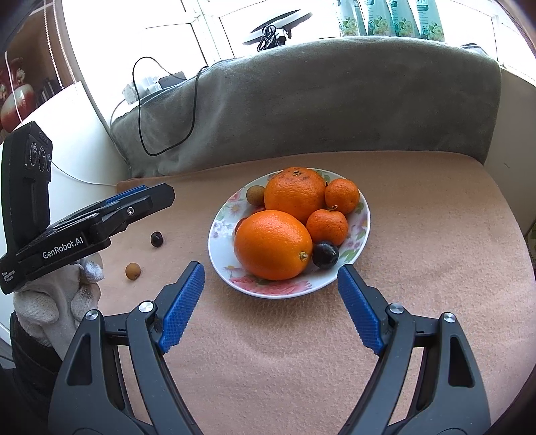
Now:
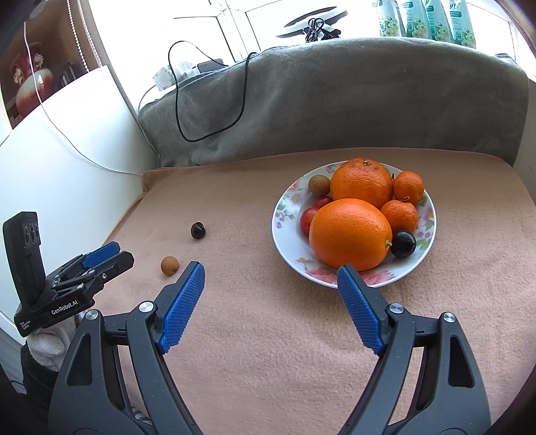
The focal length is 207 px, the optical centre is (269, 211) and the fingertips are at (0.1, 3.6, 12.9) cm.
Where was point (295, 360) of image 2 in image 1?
[222, 358]
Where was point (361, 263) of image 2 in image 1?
[274, 273]
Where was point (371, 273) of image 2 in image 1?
[291, 282]
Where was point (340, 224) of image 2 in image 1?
[251, 236]
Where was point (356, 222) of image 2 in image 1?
[265, 235]
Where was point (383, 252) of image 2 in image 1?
[299, 263]
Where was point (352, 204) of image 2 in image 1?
[267, 217]
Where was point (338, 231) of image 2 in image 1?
[249, 243]
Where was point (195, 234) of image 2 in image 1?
[154, 242]
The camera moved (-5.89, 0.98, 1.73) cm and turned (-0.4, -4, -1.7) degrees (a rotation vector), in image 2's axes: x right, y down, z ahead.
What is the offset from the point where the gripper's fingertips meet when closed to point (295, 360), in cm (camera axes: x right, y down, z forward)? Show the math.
Same point in image 1: (222, 358)
Lens distortion: too large to triangulate
Depth ≈ 13.9 cm
Right of the camera ≈ 2.2 cm
Down from the camera ≈ 12.5 cm
Offset = (right, down, depth) − fingertips = (2.2, 12.5, 13.9) − (0.1, 3.6, 12.9) = (2.1, 8.9, 1.0) cm
Between the fingers? no
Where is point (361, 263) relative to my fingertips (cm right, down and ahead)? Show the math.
Same point in image 1: (274, 273)
Lens distortion: too large to triangulate
Depth ≈ 15.2 cm
Right of the camera ≈ 7.4 cm
Down from the camera ≈ 4.2 cm
Offset = (right, down, depth) − fingertips = (7.4, 4.2, 15.2) − (0.1, 3.6, 12.9) = (7.3, 0.6, 2.3) cm
Between the fingers? no
